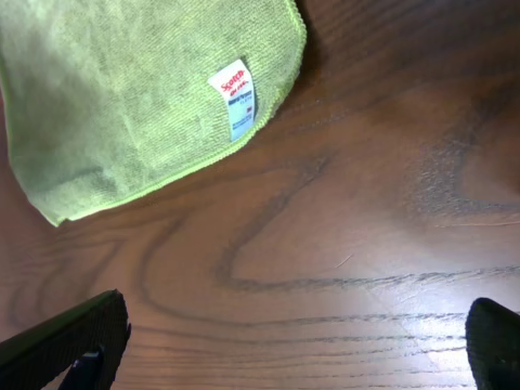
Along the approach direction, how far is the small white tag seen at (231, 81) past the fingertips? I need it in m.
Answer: 0.120
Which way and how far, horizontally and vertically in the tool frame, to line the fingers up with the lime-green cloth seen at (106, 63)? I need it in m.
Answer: left 0.132, up 0.053
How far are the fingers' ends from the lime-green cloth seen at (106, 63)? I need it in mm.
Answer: 233
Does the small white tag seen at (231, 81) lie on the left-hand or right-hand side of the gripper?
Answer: left
